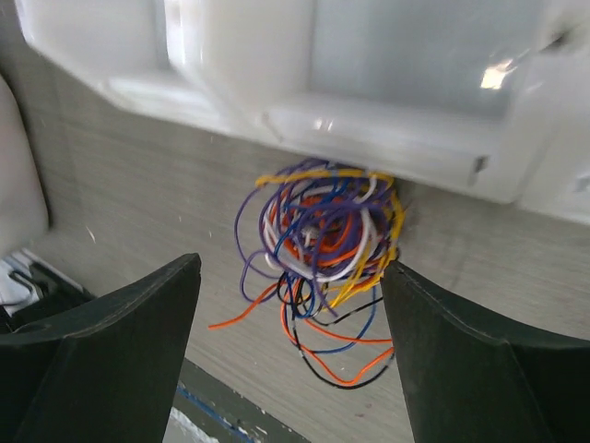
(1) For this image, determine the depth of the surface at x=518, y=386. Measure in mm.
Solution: 58 mm.
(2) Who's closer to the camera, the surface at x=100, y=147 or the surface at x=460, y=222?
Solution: The surface at x=460, y=222.
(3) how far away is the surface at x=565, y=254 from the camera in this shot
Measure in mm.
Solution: 160 mm.
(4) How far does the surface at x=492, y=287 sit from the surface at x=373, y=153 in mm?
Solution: 99 mm.
